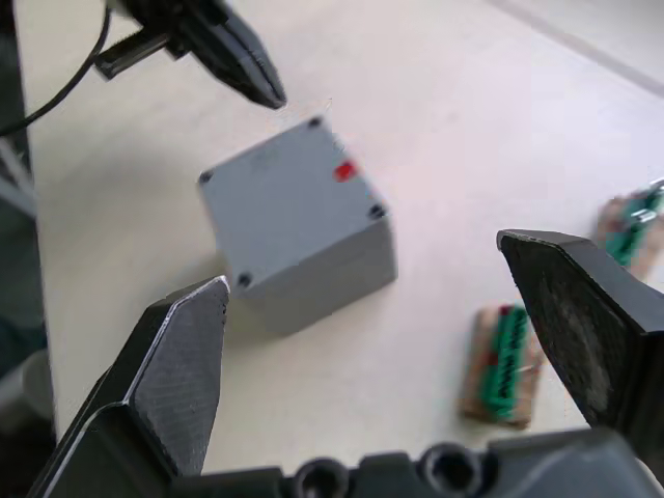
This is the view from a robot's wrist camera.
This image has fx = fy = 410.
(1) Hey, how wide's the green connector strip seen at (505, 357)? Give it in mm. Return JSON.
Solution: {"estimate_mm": 13}
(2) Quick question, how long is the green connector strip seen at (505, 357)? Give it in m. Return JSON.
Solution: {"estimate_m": 0.047}
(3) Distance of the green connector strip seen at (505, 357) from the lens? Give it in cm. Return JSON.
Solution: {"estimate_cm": 17.0}
